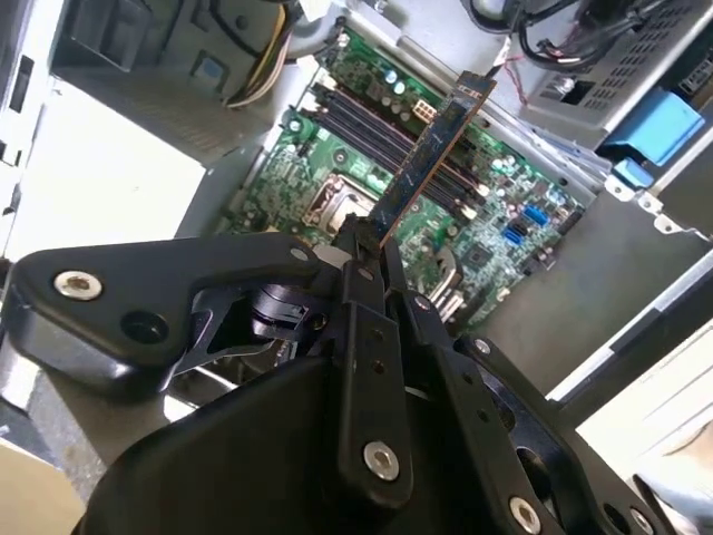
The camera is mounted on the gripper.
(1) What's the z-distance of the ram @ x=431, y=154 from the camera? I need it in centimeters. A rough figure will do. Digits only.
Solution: 15
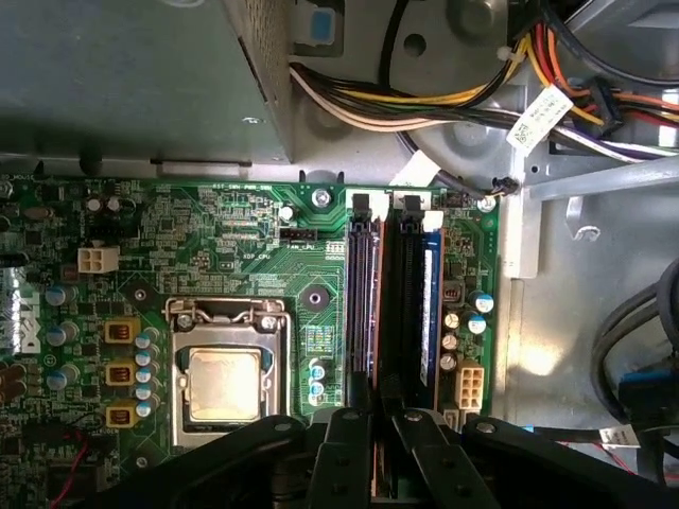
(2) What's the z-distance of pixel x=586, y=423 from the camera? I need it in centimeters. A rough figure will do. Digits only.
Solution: 21
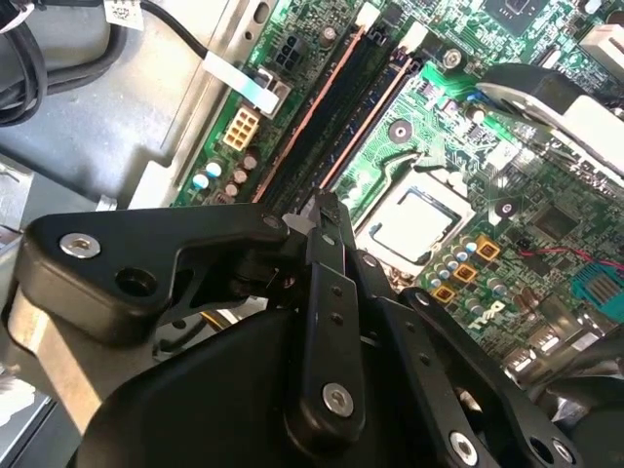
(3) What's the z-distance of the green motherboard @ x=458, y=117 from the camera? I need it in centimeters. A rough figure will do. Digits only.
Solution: 19
